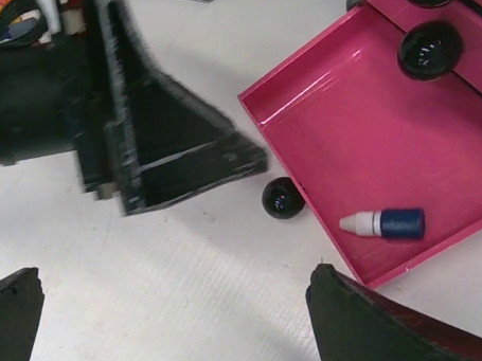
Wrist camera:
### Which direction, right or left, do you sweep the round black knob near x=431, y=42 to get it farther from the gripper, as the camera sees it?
right

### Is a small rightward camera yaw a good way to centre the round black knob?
yes

